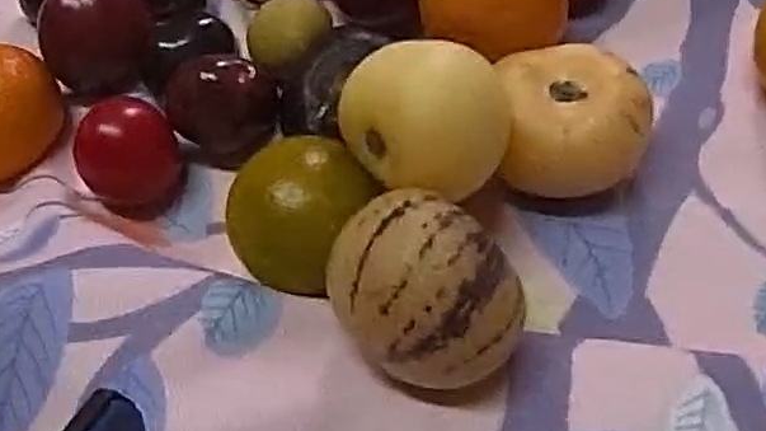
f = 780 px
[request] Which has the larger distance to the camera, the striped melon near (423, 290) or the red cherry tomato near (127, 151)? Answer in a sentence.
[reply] Checking the striped melon near (423, 290) against the red cherry tomato near (127, 151), the farther from the camera turns out to be the red cherry tomato.
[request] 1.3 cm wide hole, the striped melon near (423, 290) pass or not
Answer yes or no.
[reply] no
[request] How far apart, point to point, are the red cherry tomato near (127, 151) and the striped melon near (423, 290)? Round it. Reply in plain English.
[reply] Straight-line distance, the red cherry tomato near (127, 151) to the striped melon near (423, 290): 11 cm.
